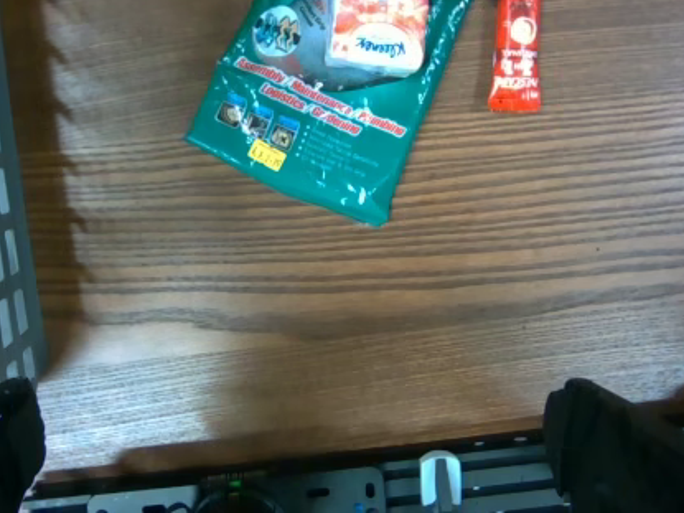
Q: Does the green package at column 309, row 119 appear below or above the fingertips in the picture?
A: In the picture, the green package at column 309, row 119 is above the fingertips.
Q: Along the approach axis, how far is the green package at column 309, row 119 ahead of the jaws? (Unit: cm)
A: 25.5 cm forward.
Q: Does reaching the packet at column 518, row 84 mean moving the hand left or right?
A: Right for the packet at column 518, row 84.
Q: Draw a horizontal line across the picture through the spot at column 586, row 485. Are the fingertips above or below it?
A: The fingertips appear above the spot at column 586, row 485 in the picture.
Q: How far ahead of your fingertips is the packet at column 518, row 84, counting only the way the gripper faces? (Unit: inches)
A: 10.8 in forward.
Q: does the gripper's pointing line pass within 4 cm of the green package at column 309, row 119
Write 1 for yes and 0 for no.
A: 1
